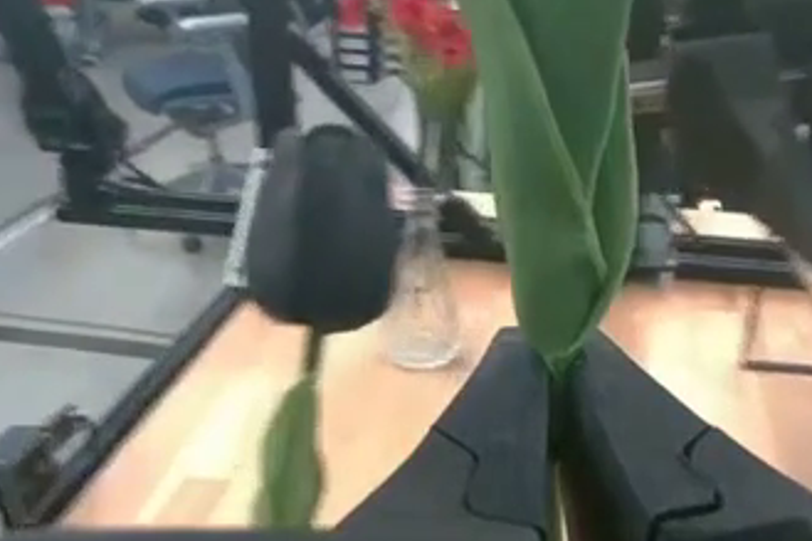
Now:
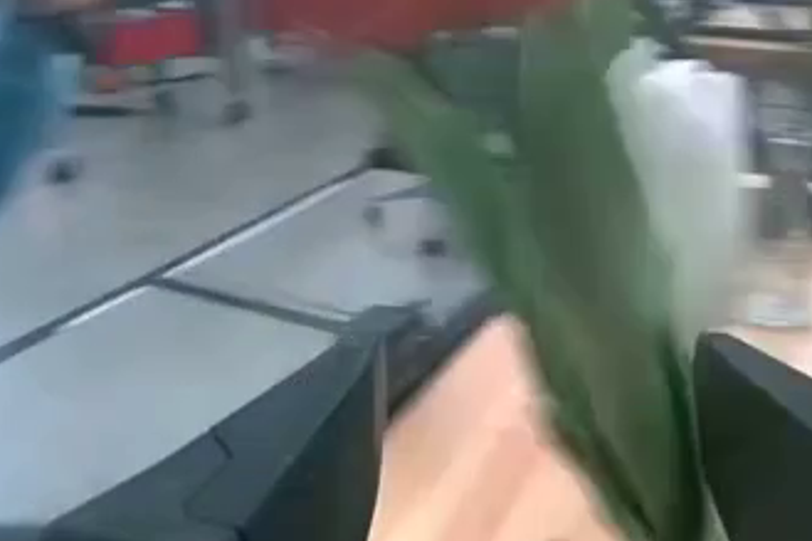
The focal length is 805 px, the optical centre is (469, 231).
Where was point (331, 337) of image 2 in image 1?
[85, 355]
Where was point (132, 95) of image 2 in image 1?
out of view
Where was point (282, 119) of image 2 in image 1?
[17, 111]
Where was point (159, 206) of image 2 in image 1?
out of view
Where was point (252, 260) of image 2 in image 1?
out of view
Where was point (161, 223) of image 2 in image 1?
out of view
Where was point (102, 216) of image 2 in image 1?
out of view
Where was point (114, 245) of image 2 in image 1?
out of view
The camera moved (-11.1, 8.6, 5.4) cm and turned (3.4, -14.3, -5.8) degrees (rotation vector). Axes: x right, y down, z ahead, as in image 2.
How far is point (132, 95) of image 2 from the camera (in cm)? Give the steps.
In image 1: out of view, so can't triangulate
Estimated depth ≈ 408.2 cm
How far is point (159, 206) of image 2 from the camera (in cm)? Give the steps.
In image 1: out of view, so can't triangulate
Estimated depth ≈ 295.4 cm
